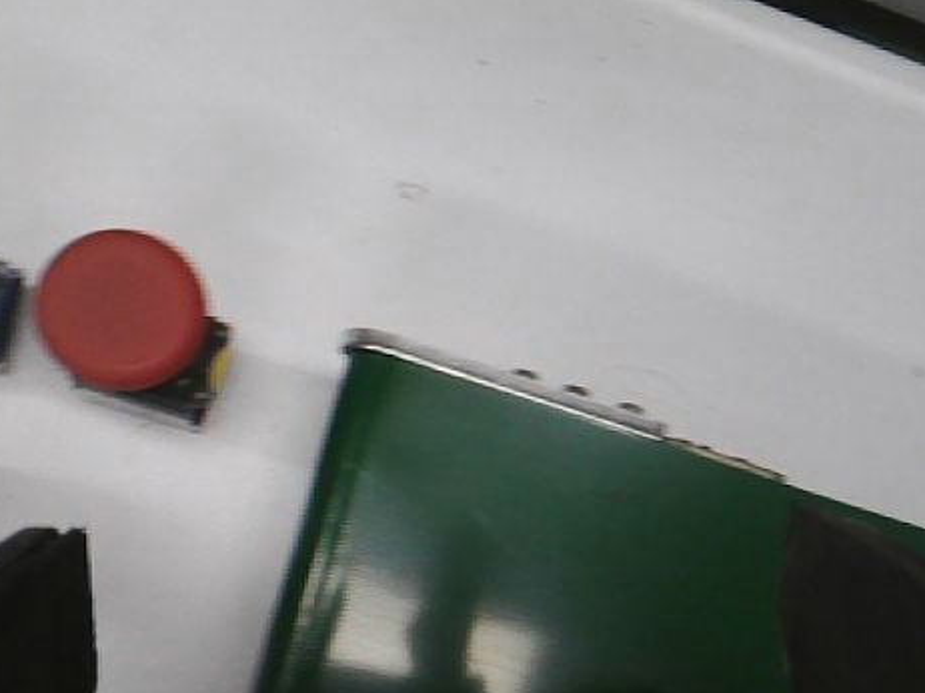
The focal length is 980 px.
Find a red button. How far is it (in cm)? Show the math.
Position in the image: (121, 307)
Edges: (37, 310), (205, 310)
Size in the image = 205 − 37 = 168 px
Physical size ≈ 3.8 cm
Distance from the camera = focal length × physical size ÷ size in the image = 980 × 3.8 ÷ 168 = 22.2 cm
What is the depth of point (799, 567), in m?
0.10
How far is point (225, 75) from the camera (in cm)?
32.5
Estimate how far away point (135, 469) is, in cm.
29.1
